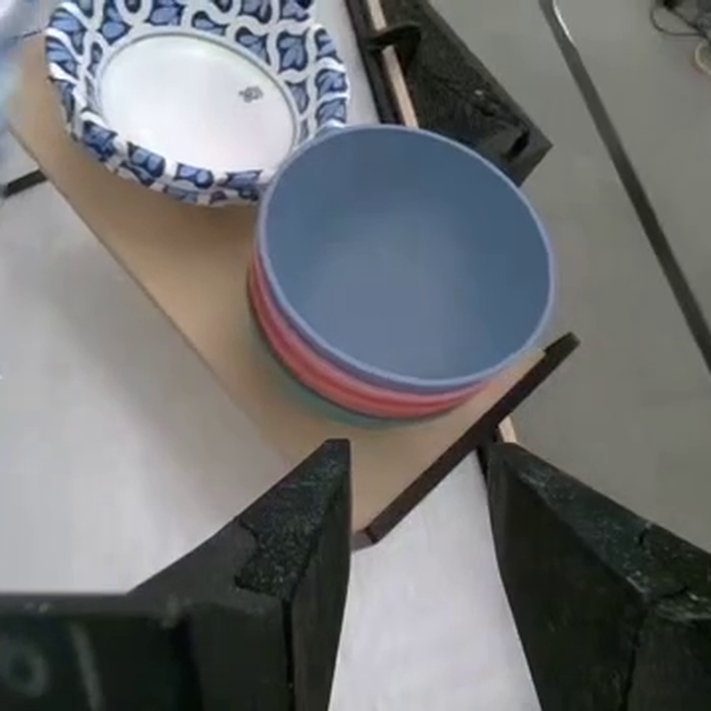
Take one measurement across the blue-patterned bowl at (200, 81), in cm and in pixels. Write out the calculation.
Physical span ≈ 17.2 cm
Opposite edges: (62, 102), (346, 102)
Apparent span = 346 − 62 = 284 px
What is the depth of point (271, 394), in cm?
39.4
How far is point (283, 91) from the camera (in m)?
0.449
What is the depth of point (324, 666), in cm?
8.6
